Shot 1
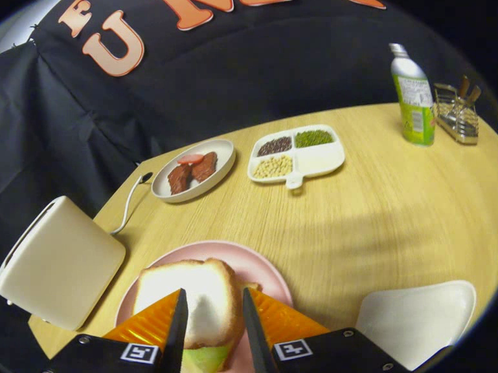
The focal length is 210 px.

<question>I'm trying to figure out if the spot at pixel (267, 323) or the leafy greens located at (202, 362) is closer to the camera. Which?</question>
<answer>the spot at pixel (267, 323)</answer>
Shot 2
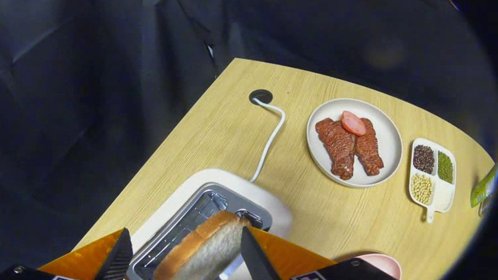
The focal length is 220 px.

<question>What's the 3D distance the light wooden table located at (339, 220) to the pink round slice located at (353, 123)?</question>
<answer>20.7cm</answer>
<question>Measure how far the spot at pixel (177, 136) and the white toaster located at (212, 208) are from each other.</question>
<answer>32.5cm</answer>
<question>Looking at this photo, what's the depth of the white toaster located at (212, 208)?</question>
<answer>20.5cm</answer>
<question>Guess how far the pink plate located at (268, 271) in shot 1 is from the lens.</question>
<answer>17.9cm</answer>
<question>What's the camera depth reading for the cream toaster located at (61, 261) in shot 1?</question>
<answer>19.3cm</answer>
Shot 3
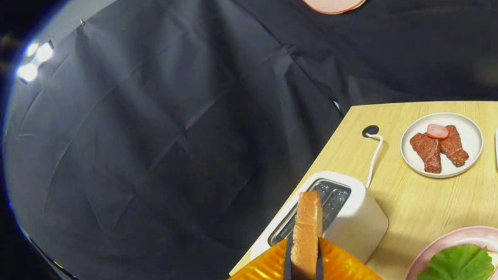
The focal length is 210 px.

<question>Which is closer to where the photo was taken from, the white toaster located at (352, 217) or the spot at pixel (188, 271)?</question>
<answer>the white toaster located at (352, 217)</answer>
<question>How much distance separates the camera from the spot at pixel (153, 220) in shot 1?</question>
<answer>38.0cm</answer>
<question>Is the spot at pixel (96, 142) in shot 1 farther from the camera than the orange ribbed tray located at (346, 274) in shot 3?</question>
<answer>yes</answer>
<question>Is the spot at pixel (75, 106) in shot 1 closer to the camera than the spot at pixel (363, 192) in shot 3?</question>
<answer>no</answer>
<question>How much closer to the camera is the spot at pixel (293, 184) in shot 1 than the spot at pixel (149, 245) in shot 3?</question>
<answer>46.0cm</answer>
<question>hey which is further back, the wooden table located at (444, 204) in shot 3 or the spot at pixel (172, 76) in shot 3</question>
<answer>the spot at pixel (172, 76) in shot 3</answer>
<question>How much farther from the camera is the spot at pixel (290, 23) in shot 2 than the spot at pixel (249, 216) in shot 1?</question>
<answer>32.0cm</answer>
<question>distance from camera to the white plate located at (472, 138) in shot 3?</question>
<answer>25.5cm</answer>
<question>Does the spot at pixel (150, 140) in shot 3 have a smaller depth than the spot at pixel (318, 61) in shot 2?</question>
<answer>no</answer>
